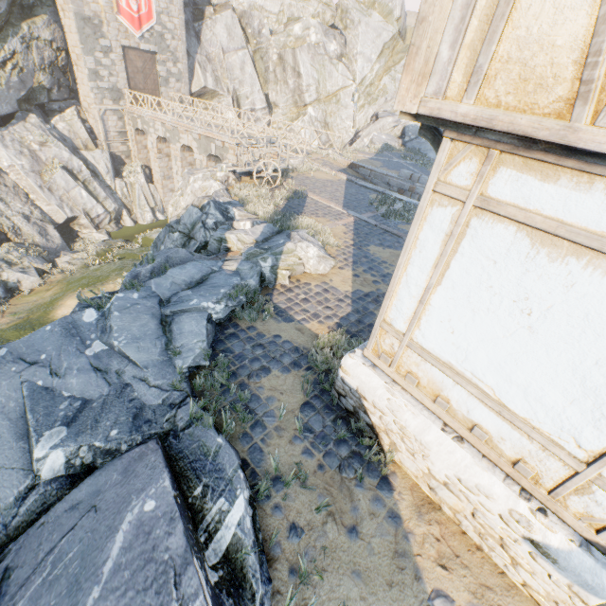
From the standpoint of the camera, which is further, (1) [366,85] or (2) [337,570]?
(1) [366,85]

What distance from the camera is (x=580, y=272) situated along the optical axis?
236 cm

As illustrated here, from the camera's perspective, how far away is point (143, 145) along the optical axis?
27.3m

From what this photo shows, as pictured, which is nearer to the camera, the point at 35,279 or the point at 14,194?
the point at 35,279

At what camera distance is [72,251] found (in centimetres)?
2181

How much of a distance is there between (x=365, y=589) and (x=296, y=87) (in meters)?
39.5

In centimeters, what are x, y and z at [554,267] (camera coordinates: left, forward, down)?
(-205, 247, -29)

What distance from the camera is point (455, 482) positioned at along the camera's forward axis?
3.57 m

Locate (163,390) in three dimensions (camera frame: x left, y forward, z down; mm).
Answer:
(2062, 4473, 1293)

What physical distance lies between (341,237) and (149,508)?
9.03 m

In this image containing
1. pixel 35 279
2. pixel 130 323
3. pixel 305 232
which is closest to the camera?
pixel 130 323

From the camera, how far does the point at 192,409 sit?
4152mm

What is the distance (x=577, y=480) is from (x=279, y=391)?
362 cm

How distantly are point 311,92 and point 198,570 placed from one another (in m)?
39.2

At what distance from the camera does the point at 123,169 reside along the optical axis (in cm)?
2677

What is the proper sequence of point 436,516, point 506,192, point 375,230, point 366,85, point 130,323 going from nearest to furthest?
point 506,192, point 436,516, point 130,323, point 375,230, point 366,85

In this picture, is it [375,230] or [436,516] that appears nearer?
[436,516]

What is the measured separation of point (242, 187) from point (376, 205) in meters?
5.85

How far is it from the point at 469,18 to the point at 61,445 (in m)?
5.48

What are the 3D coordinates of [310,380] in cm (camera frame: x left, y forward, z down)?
(-12, 498, 127)

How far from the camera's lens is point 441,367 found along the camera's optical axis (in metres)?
3.53

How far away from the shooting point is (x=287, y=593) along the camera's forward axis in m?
3.04

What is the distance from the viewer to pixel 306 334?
20.1ft
